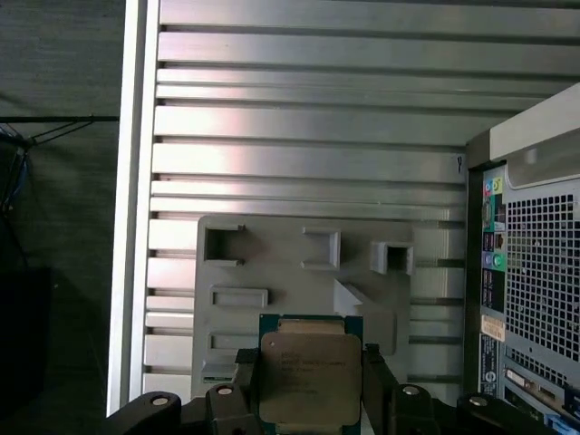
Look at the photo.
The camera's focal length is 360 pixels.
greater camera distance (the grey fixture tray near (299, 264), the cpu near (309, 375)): grey fixture tray
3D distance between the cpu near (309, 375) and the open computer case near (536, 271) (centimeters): 22.2
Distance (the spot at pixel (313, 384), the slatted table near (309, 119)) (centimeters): 28.7
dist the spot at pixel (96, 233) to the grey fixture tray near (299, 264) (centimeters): 110.4
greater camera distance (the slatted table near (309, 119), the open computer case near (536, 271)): slatted table
